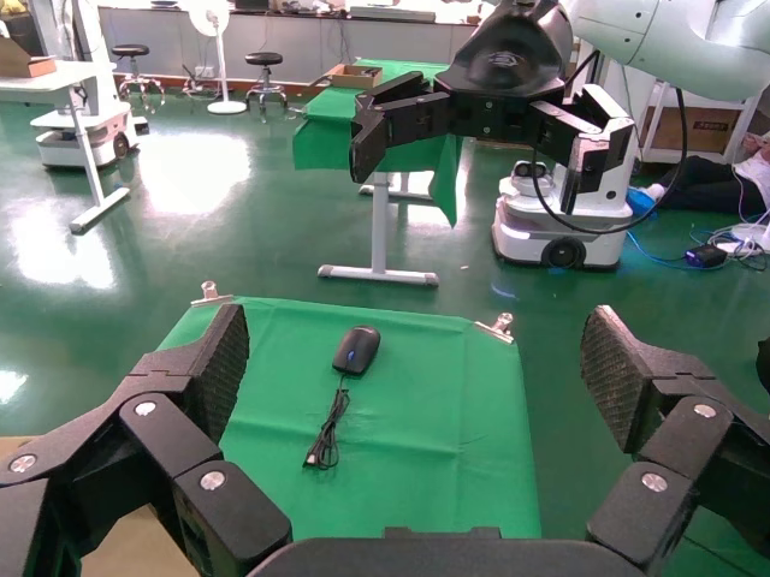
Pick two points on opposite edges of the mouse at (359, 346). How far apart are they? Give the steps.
Actual span ≈ 9.0 cm
Edges: (345, 375), (369, 327)
Apparent span = √((369 - 345)² + (375 - 327)²) = 54 px
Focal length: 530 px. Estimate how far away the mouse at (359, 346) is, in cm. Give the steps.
Depth = focal length × actual span / apparent span = 530 × 9.0 / 54 = 88.3 cm
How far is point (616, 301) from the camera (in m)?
2.266
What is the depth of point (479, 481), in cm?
66.4
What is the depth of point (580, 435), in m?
1.642
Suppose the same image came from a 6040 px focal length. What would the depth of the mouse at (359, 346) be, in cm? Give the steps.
Depth = focal length × actual span / apparent span = 6040 × 9.0 / 54 = 1006.7 cm
